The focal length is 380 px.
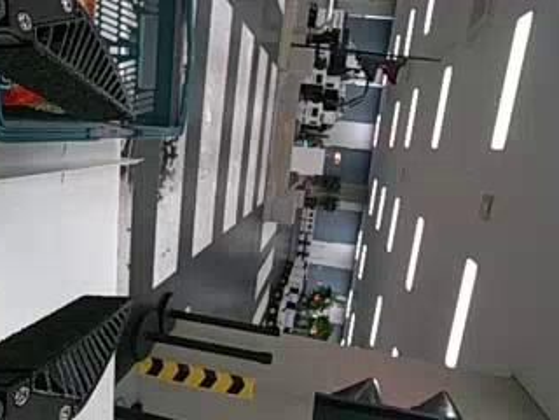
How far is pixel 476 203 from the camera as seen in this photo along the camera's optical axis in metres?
4.176

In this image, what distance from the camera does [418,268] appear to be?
239.40 inches

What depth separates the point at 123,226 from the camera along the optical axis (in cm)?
209.9

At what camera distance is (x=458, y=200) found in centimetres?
475.9

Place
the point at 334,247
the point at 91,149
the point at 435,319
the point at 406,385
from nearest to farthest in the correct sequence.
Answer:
the point at 91,149 → the point at 406,385 → the point at 435,319 → the point at 334,247

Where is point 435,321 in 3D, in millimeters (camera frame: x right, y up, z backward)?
(1987, -1417, -4900)

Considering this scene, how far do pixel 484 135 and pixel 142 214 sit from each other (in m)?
3.714

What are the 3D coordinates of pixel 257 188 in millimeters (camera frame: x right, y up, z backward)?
(-345, 339, -5884)

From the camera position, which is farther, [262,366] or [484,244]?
[484,244]

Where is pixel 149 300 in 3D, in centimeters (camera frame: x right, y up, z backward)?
(-89.6, -62.0, -256.8)

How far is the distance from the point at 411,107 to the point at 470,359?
607.3 cm

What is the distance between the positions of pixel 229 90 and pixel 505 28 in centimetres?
299.6

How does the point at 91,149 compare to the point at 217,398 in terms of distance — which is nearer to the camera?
the point at 91,149

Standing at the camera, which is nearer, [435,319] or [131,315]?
[131,315]

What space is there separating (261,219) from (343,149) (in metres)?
7.345

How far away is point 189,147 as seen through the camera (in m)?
2.907

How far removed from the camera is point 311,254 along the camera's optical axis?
13.432m

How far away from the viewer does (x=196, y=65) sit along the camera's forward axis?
280.7cm

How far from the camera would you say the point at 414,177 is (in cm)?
729.0

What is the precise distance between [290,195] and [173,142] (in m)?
5.638

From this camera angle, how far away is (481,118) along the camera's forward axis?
172.89 inches

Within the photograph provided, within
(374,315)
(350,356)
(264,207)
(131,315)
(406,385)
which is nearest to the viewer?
(131,315)

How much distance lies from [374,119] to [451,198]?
8555 millimetres
